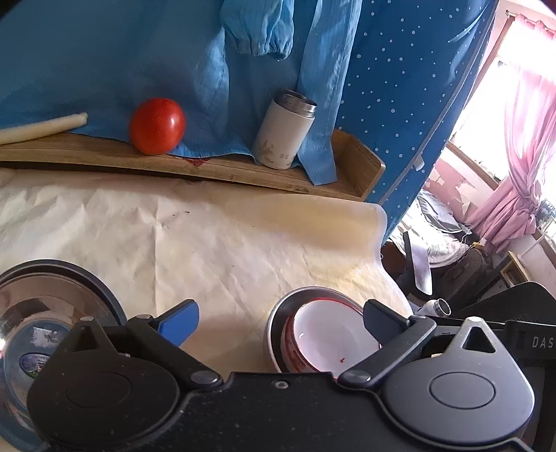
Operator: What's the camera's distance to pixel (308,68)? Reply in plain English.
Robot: Seen from the camera, pixel (308,68) lies at a depth of 31.3 centimetres.
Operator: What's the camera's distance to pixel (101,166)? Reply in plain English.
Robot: In this image, the depth of pixel (101,166) is roughly 28.0 centimetres.
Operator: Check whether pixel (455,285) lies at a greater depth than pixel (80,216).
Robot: yes
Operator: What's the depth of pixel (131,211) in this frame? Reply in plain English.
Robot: Pixel (131,211) is at a depth of 29.4 centimetres.
